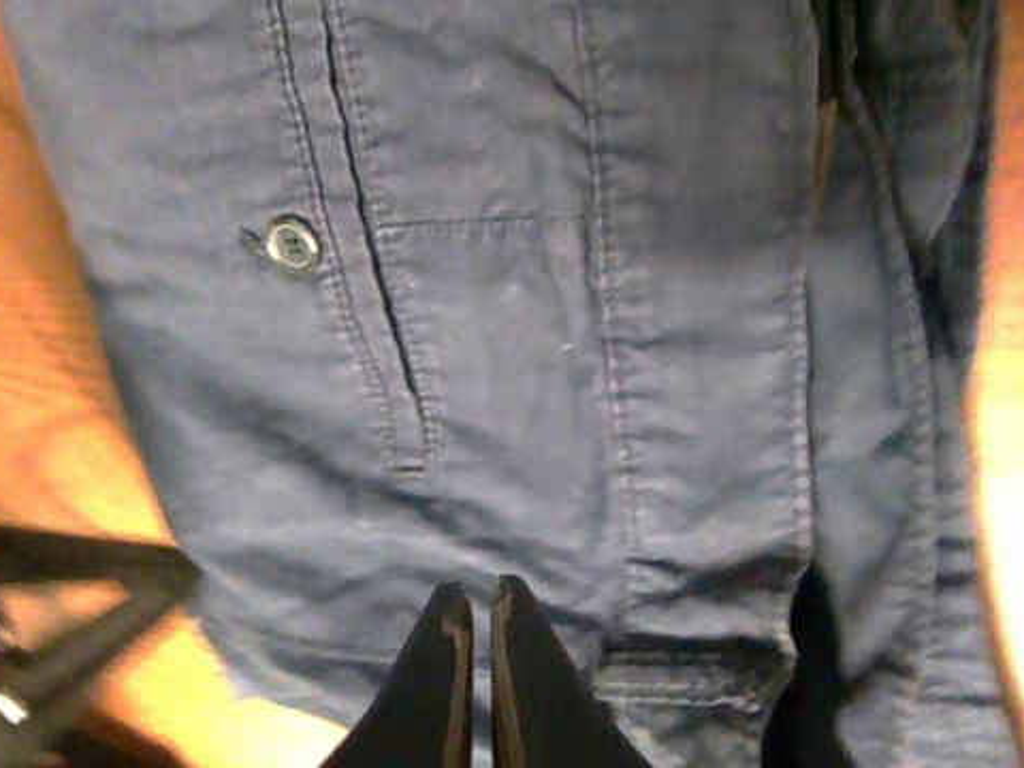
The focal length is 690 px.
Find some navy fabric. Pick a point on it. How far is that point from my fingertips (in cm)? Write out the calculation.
Where the fingertips would meet: at (474, 635), depth ≈ 9.5 cm
Navy fabric: at (594, 385), depth ≈ 16.9 cm
Ahead = object depth − fingertip depth = 16.9 − 9.5 = 7.4 cm
Right of the fingertips ≈ 2.9 cm
Down from the fingertips ≈ -3.4 cm
Total distance = √(ahead² + right² + down²) = √(7.4² + 2.9² + (-3.4)²) = 8.6 cm
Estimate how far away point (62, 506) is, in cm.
34.4
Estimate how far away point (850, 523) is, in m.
0.16
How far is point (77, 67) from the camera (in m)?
0.19
